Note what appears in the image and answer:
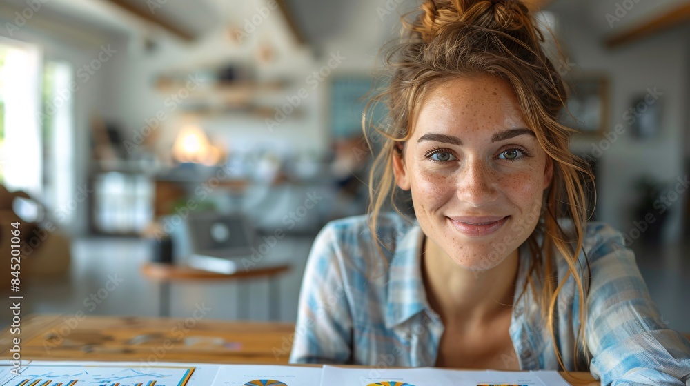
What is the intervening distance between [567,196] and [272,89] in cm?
673

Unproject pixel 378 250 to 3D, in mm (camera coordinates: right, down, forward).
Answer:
(76, 131, 1208)

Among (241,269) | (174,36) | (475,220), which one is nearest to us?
(475,220)

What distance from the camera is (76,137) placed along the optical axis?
6.73 meters

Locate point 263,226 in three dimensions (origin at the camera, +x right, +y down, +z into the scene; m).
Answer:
(-1.08, 0.45, 7.07)

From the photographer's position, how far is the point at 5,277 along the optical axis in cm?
376

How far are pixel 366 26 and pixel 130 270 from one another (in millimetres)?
4388

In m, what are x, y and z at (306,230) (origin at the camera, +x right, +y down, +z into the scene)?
(-0.50, 0.49, 6.95)

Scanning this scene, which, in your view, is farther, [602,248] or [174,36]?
[174,36]

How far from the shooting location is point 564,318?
108 centimetres

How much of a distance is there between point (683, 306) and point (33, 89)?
256 inches

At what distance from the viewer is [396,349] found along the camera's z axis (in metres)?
1.15

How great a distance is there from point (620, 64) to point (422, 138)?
729 centimetres

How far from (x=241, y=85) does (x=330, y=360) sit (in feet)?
21.7

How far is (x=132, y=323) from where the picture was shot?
144 centimetres

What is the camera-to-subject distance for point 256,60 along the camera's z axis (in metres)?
7.43

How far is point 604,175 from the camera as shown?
23.5ft

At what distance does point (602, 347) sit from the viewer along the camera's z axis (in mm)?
931

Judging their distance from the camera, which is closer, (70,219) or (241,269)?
(241,269)

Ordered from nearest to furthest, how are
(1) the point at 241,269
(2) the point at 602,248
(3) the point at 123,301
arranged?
(2) the point at 602,248 < (1) the point at 241,269 < (3) the point at 123,301

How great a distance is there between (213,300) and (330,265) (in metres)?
2.99

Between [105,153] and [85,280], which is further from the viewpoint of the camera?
[105,153]

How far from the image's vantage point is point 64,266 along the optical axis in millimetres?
4719
